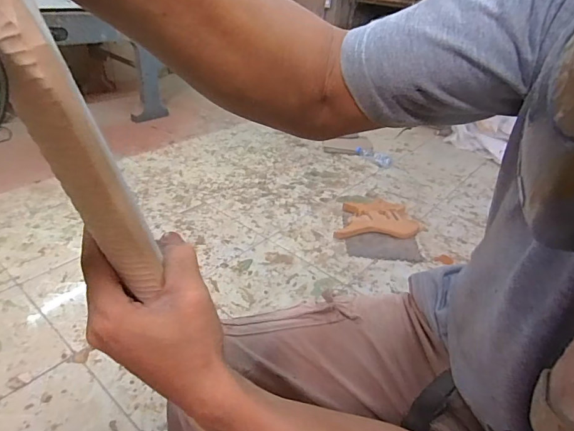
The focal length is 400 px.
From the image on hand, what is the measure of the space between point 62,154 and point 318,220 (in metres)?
1.60

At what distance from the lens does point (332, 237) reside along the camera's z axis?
5.483 ft

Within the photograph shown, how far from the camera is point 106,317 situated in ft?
0.82

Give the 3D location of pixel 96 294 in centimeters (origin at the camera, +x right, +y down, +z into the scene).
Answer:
(-12.4, 5.2, 25.8)

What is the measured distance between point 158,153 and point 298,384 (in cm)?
190.3

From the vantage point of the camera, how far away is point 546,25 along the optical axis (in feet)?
0.71

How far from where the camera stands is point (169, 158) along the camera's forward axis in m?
2.17

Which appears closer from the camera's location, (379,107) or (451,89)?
(451,89)

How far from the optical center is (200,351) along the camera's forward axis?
261 millimetres

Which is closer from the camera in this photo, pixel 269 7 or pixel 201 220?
pixel 269 7

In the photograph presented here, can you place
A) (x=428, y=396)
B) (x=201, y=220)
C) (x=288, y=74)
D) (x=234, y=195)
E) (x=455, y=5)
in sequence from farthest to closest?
(x=234, y=195) → (x=201, y=220) → (x=428, y=396) → (x=288, y=74) → (x=455, y=5)

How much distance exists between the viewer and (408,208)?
1889mm

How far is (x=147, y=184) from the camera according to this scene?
1.92 metres

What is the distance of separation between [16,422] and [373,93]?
113.7 cm

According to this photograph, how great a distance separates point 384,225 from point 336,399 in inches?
50.18

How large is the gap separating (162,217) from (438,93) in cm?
158.7

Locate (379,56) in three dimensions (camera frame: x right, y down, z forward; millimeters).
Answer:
(63, -108, 272)

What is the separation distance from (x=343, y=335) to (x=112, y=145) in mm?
1943

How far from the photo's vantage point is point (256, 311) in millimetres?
1295

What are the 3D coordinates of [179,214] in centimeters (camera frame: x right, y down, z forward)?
(-47.3, -0.5, 173.4)

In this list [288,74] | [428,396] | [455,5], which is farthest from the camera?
[428,396]

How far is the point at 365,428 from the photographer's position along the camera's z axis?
31.7cm

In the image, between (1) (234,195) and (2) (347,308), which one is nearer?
(2) (347,308)
